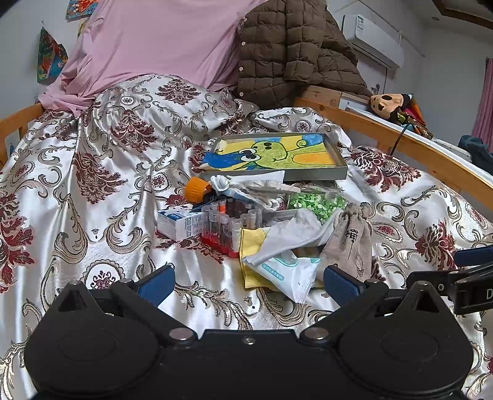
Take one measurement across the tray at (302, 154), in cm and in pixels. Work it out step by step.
Real size ~ 37.6 cm
Opposite edges: (204, 156), (341, 156)
Apparent size = 341 - 204 = 137 px
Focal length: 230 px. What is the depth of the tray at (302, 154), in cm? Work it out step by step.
Distance from the camera = focal length * real size / apparent size = 230 * 37.6 / 137 = 63.1 cm
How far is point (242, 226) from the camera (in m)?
0.340
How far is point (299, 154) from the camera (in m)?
0.656
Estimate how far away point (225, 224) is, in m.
0.342
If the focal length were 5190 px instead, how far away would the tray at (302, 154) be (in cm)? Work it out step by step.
Distance from the camera = focal length * real size / apparent size = 5190 * 37.6 / 137 = 1424.4 cm
